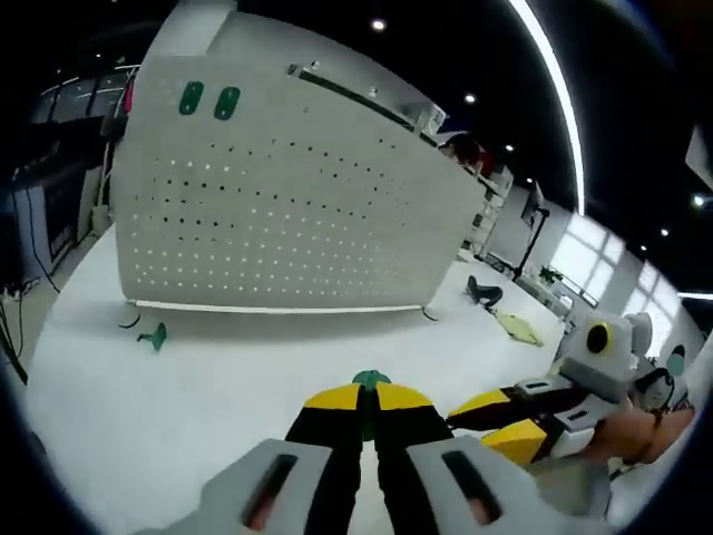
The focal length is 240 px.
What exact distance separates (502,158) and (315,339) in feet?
17.862

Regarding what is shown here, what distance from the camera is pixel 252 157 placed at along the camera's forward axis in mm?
253

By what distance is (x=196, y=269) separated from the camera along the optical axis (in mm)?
289

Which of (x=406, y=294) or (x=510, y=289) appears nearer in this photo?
(x=406, y=294)

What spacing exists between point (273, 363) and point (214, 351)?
90mm

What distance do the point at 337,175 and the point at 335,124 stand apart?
78mm

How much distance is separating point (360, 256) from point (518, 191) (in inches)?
223.77

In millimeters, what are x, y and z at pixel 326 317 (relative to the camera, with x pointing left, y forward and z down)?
(69, 455, 87)

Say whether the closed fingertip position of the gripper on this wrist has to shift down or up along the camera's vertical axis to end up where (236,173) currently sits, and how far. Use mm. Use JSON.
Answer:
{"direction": "up", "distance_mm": 179}

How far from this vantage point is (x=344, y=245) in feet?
1.325

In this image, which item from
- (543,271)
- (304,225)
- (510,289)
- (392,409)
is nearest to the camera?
(392,409)

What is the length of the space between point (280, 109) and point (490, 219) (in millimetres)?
4808

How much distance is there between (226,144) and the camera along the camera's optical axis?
22.6 centimetres

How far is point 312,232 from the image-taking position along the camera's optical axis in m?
0.360

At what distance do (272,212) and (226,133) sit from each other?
13.2 cm

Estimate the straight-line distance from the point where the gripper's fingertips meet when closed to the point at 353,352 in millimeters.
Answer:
283

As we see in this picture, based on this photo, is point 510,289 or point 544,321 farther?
point 510,289

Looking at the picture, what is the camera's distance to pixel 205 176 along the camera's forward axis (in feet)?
0.765

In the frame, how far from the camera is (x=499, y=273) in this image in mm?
1733

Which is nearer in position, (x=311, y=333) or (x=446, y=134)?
(x=311, y=333)

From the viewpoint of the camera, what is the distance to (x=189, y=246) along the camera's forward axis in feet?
0.878

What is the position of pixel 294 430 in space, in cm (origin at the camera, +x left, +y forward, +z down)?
(2.2, 6.2, 5.1)

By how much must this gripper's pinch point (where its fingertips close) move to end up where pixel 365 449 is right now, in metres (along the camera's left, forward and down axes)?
(-0.007, 0.108, 0.168)

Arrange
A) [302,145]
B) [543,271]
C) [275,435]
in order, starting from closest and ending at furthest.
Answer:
[275,435] → [302,145] → [543,271]

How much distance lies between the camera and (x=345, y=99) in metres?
0.263

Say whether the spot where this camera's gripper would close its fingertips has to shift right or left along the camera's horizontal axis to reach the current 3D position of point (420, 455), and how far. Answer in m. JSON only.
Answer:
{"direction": "right", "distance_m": 0.018}

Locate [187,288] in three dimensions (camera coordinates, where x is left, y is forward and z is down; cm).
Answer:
(27.2, 29.4, 2.3)
